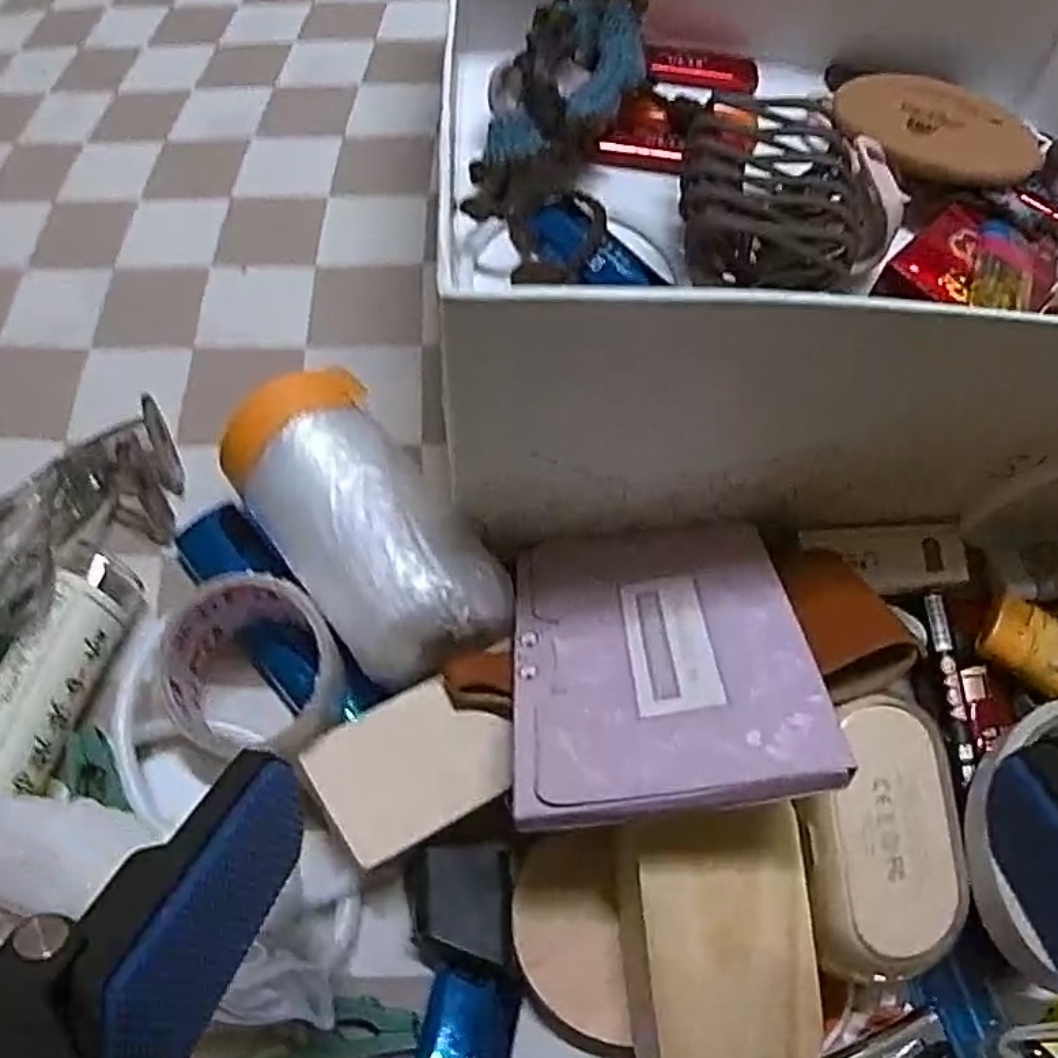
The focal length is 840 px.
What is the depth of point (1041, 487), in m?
0.218
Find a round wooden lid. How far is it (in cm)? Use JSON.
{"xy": [939, 131], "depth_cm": 32.3}
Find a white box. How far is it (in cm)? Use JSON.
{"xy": [592, 407], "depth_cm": 16.8}
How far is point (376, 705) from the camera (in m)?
0.194
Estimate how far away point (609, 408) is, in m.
0.168
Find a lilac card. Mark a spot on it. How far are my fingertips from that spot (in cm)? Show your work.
Where the fingertips would meet: at (639, 736), depth ≈ 13.1 cm
Lilac card: at (667, 683), depth ≈ 17.7 cm
Ahead = object depth - fingertip depth = 17.7 - 13.1 = 4.6 cm
Right of the fingertips ≈ 0.6 cm
Down from the fingertips ≈ 0.0 cm
Total distance = √(ahead² + right² + down²) = √(4.6² + 0.6² + 0.0²) = 4.6 cm
